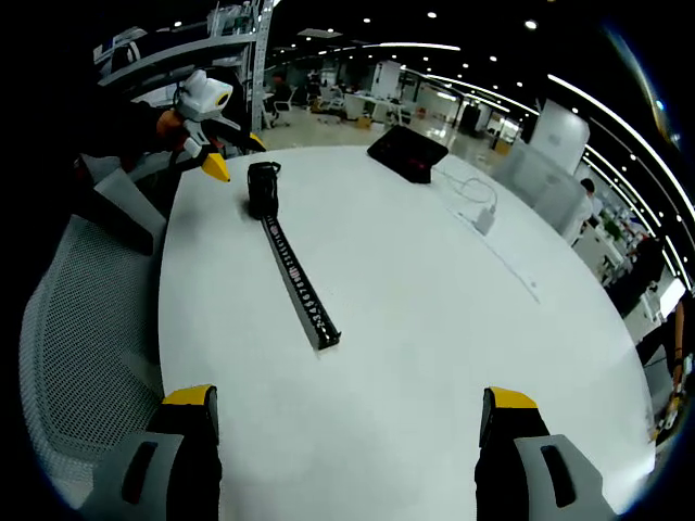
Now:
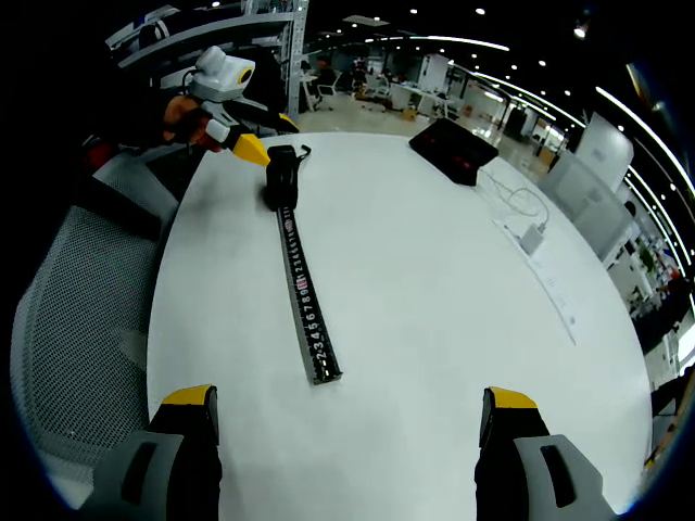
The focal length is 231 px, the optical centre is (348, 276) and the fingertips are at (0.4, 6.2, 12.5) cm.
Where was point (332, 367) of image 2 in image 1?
[332, 332]
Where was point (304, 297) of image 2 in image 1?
[299, 285]
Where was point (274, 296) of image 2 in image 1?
[272, 288]
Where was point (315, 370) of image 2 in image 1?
[319, 337]
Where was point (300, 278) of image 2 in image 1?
[292, 269]
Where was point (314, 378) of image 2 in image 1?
[318, 345]
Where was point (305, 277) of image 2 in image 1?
[297, 268]
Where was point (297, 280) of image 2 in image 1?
[289, 271]
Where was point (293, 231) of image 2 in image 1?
[279, 234]
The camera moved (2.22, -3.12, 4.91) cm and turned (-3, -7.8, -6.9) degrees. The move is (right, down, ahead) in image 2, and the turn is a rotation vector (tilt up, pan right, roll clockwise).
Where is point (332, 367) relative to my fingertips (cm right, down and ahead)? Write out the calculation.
Same point in image 1: (332, 332)
Lens distortion: too large to triangulate
Depth ≈ 17.9 cm
Right of the camera ≈ -1.3 cm
Down from the camera ≈ 7.5 cm
From the fingertips = (right, down, depth) − fingertips = (-1.3, 7.5, 17.9) − (0.4, 6.2, 12.5) = (-1.7, 1.3, 5.4) cm
Would closing now pinch that exact spot? no
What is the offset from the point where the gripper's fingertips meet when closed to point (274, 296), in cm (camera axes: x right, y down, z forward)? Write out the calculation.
Same point in image 1: (272, 288)
Lens distortion: small
Without the rotation = (272, 288) rotated by (3, 7.8, 6.9) degrees = (305, 269)
Shift in x = 305 − 274 = 31 px
Pixels from centre = 305 − 348 = -43 px
Depth = (focal length × move right − pixels from centre × move ahead) ÷ shift = (231 × 2.22 − (-43) × 4.91) ÷ 31 = (512.82 − (-211.13)) ÷ 31 = 723.95 ÷ 31 = 23.4 cm
Right of the camera ≈ -7.8 cm
Down from the camera ≈ 2.1 cm
From the fingertips = (right, down, depth) − fingertips = (-7.8, 2.1, 23.4) − (0.4, 6.2, 12.5) = (-8.2, -4.1, 10.9) cm
Would closing now pinch that exact spot? no
